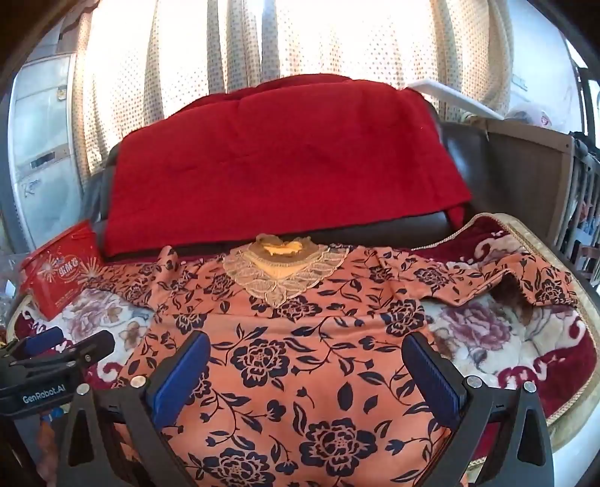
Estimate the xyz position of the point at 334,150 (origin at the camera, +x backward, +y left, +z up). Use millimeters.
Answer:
(-567, -86, 304)

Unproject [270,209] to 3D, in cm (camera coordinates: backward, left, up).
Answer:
(-58.4, 8.3, 13.8)

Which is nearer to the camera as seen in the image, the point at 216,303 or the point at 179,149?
the point at 216,303

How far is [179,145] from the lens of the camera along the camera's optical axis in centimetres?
62.6

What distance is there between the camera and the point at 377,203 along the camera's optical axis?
0.549 m

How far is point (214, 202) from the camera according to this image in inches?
23.87

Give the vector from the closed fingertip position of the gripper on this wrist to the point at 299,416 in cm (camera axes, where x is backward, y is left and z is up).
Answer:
(-7.3, 0.5, -12.3)

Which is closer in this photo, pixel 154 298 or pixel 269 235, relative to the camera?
pixel 154 298

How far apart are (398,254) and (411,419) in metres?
0.346

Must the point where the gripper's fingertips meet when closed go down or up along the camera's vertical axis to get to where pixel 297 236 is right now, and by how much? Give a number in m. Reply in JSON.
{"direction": "up", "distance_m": 0.103}

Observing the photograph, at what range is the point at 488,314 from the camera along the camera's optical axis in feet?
0.970

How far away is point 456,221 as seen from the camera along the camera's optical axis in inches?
20.46

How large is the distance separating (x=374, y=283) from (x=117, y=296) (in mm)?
553

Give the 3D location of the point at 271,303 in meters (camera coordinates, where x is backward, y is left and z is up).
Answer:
(-0.354, 0.048, -0.063)

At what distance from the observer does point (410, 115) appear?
50.5 cm

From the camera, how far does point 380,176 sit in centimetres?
55.2

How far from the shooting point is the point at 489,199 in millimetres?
536

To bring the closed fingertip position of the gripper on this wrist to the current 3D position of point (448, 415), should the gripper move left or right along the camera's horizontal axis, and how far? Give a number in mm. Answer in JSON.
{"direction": "right", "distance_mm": 52}

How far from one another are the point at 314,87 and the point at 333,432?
829mm

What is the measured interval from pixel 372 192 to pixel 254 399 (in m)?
0.524

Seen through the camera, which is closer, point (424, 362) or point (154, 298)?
point (424, 362)

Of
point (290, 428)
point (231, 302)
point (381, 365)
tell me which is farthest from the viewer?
point (231, 302)

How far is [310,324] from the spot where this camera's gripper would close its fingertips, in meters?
0.165

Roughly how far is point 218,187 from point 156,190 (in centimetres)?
24.4

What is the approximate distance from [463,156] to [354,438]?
841 mm

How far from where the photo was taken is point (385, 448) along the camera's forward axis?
6.46 inches

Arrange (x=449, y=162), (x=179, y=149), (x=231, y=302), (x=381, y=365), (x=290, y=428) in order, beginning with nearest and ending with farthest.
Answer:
(x=290, y=428), (x=381, y=365), (x=231, y=302), (x=449, y=162), (x=179, y=149)
